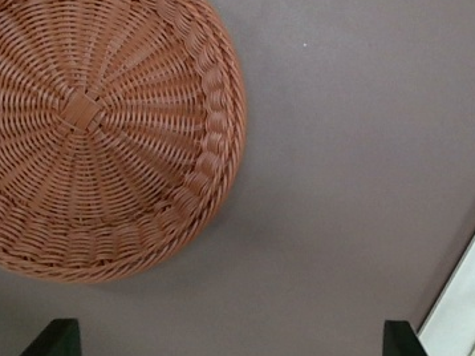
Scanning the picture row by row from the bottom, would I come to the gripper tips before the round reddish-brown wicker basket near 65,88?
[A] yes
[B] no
[A]

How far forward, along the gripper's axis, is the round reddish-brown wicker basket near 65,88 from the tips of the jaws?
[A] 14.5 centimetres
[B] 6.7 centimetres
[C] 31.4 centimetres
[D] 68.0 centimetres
[C]

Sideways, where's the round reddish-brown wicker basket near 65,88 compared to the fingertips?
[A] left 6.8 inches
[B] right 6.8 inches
[A]

